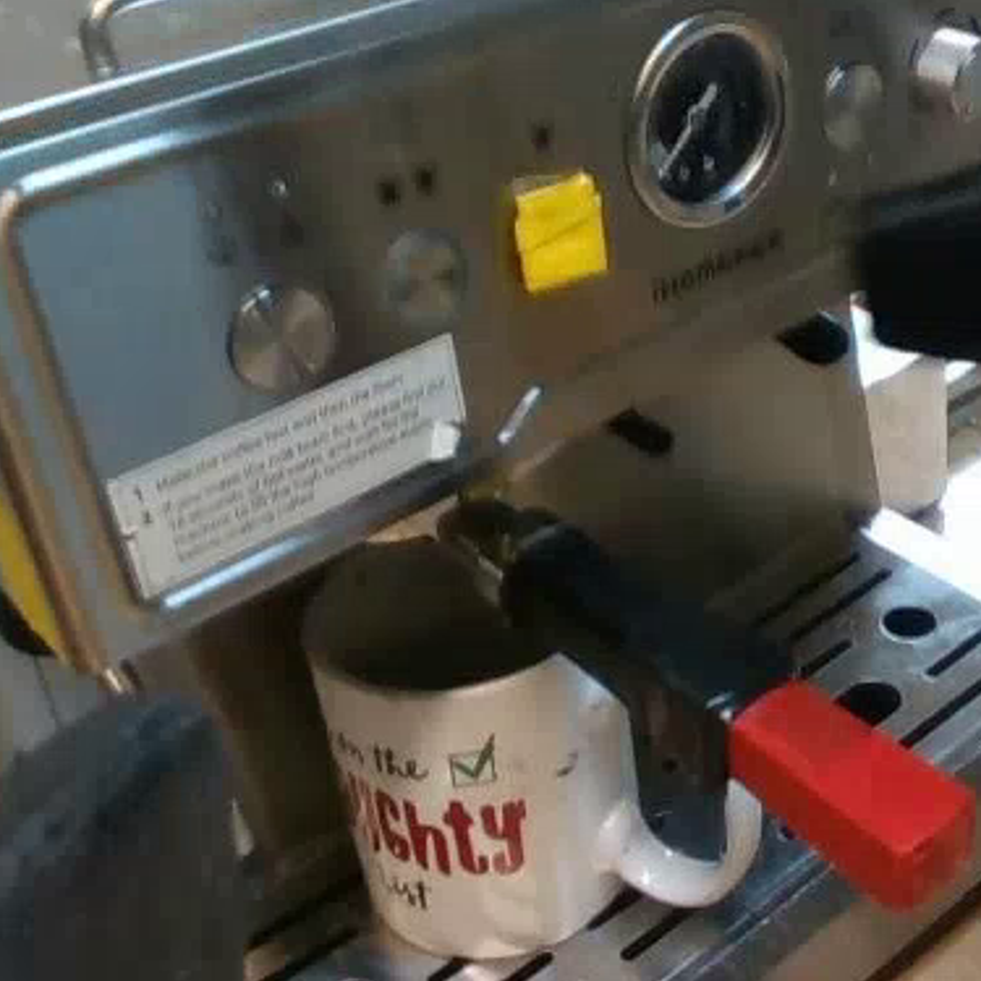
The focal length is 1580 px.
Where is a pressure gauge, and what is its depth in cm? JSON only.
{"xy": [707, 116], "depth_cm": 33.0}
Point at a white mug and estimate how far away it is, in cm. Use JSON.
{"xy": [456, 814], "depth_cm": 40.2}
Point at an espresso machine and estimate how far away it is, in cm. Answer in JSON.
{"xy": [391, 160], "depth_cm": 28.0}
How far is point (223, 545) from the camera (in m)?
0.284
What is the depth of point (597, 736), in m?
0.412
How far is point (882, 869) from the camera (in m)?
0.279
